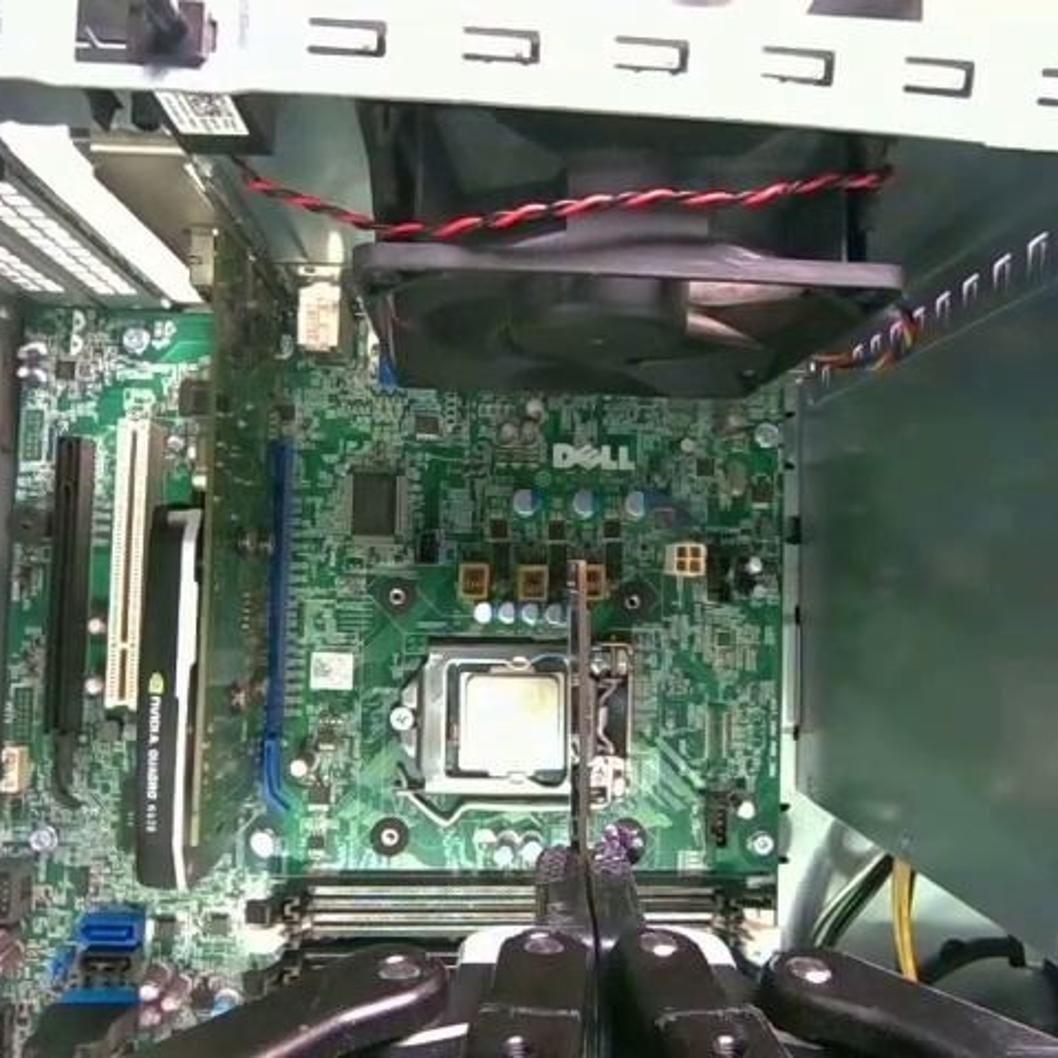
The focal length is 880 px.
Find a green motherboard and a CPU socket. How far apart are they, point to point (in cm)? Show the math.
Green motherboard: at (378, 541), depth ≈ 27.7 cm
CPU socket: at (490, 704), depth ≈ 27.1 cm
Gap in the image plane ≈ 6.2 cm
Depth gap = 27.7 - 27.1 = 0.6 cm
Total distance = √(gap in the image plane² + depth gap²) = √(6.2² + 0.6²) = 6.2 cm
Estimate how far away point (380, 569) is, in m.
0.277
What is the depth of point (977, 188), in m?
0.177
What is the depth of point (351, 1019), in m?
0.093
